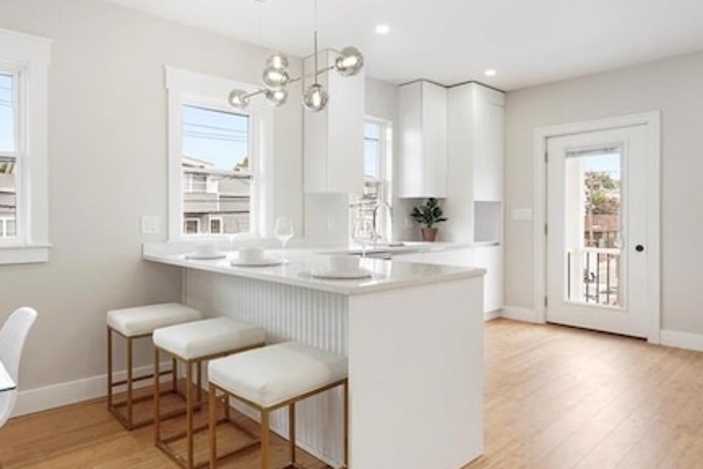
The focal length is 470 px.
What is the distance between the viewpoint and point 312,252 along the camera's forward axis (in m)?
3.78

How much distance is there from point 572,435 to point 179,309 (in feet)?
7.90

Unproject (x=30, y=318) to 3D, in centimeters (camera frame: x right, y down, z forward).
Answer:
(-127, 33, 172)

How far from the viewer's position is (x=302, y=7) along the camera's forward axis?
10.8 ft

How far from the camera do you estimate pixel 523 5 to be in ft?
11.3

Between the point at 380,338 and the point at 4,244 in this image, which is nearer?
the point at 380,338

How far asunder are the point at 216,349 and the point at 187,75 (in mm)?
2245

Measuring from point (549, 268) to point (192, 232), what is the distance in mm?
3962

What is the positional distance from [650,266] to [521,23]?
2.72 meters

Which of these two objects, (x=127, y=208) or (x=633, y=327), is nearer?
(x=127, y=208)

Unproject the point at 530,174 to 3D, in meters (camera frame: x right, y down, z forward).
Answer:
(2.03, -0.70, 5.62)

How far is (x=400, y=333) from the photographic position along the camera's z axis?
2.01 metres

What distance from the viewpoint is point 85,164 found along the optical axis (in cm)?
296

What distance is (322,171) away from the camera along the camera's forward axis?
419 cm

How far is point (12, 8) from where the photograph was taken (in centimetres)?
265

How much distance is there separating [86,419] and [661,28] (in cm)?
507

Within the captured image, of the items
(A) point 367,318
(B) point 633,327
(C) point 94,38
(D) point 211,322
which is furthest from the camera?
(B) point 633,327

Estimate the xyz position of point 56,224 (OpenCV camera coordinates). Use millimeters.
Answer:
(-1928, -64, 2841)

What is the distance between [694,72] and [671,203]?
1.20 metres

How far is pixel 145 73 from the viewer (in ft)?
10.6

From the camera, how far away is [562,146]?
17.6 ft

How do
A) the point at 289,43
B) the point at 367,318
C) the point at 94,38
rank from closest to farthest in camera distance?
the point at 367,318 → the point at 94,38 → the point at 289,43

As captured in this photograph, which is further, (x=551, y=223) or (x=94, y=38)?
(x=551, y=223)
